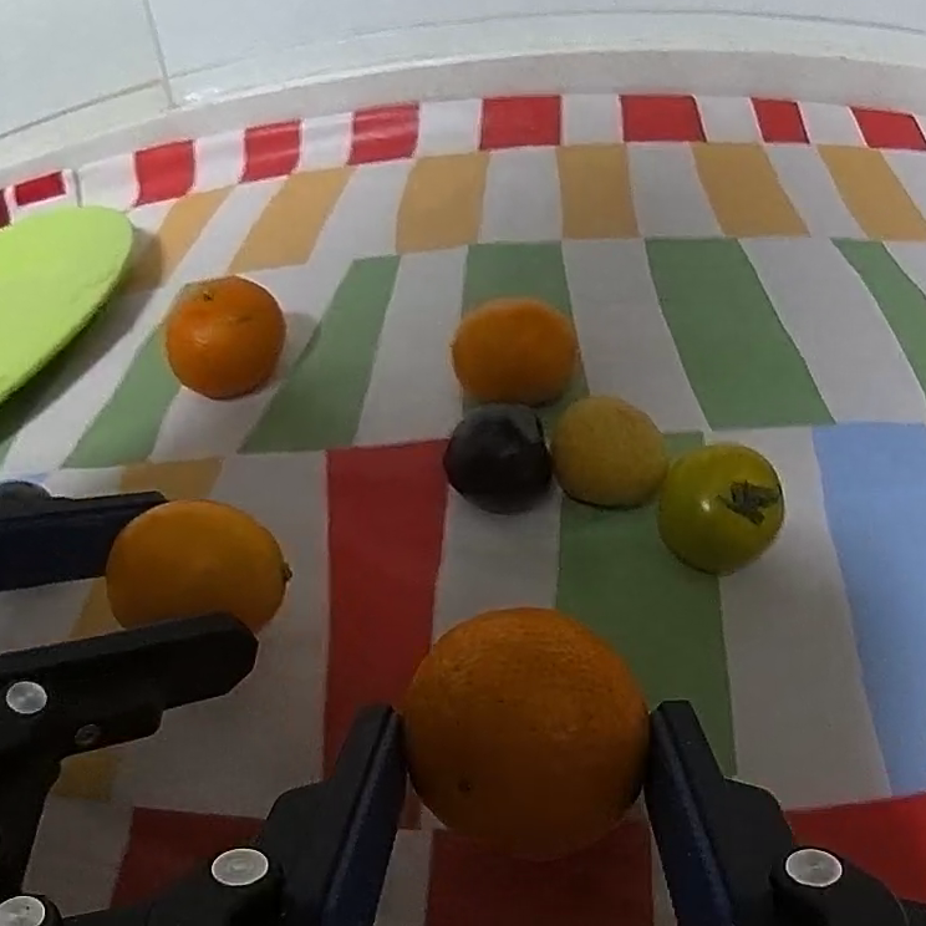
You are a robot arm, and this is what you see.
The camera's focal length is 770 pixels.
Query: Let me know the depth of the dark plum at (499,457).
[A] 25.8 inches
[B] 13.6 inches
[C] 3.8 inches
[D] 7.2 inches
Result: D
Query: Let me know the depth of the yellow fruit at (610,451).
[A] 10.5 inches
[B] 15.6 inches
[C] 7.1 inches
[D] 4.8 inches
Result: C
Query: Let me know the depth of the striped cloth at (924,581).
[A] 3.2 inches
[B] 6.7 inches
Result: B
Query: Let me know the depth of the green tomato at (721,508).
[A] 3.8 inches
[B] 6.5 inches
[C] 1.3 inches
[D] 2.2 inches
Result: B
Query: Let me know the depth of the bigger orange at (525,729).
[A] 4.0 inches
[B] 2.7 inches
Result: A
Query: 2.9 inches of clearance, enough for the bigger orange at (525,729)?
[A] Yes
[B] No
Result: A
